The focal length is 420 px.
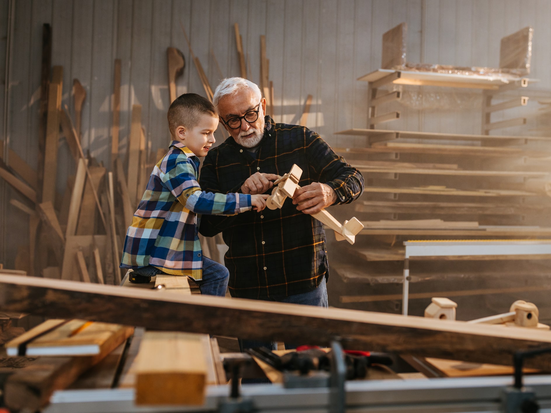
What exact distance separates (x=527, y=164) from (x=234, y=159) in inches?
167

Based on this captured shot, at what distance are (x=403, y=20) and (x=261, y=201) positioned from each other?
4.12m

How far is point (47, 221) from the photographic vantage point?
156 inches

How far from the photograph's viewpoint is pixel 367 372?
1095 millimetres

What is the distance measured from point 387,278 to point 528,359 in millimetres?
3000

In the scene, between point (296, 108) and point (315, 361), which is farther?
point (296, 108)

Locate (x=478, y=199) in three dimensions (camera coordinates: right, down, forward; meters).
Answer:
(2.22, -0.08, 4.59)

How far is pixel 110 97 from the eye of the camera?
13.9 feet

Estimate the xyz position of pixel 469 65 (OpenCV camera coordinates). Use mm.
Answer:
(2339, -1693, 5043)

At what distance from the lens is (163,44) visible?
170 inches

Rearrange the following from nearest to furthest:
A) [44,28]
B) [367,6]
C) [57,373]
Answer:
[57,373]
[44,28]
[367,6]

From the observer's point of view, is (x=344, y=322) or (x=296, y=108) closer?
(x=344, y=322)

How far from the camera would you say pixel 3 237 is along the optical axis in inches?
160

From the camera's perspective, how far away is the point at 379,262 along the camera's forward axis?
14.4 feet

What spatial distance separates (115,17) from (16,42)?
3.12ft

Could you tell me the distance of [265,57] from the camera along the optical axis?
4465mm

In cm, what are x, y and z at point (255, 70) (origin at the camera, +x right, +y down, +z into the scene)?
(-22, -145, 449)

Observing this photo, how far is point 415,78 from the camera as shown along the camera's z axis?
4.21m

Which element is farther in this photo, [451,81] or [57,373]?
[451,81]

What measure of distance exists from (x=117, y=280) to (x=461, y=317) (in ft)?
11.9

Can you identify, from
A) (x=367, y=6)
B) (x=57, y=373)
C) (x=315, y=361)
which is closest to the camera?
(x=57, y=373)

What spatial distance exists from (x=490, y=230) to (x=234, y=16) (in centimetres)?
348

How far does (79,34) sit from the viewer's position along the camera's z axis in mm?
4132
